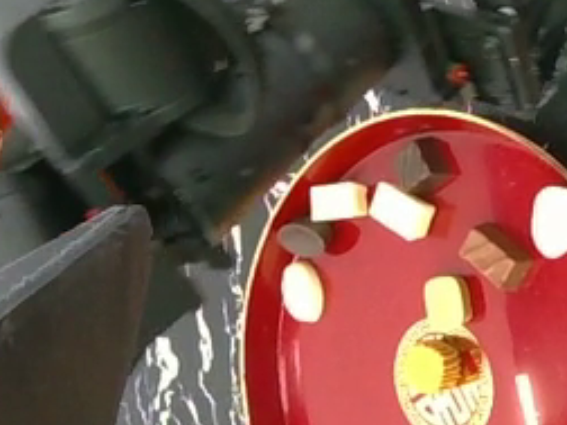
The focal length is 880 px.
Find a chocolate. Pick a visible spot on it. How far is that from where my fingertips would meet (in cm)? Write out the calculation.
Where the fingertips would meet: at (396, 230), depth ≈ 14.9 cm
Chocolate: at (491, 250), depth ≈ 45.5 cm
Forward = object depth - fingertip depth = 45.5 - 14.9 = 30.6 cm
Right of the fingertips ≈ 4.5 cm
Down from the fingertips ≈ 5.0 cm
Straight-line distance = √(forward² + right² + down²) = √(30.6² + 4.5² + 5.0²) = 31.3 cm
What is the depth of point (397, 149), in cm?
52.0
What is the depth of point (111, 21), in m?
0.250
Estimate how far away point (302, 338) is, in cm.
57.1
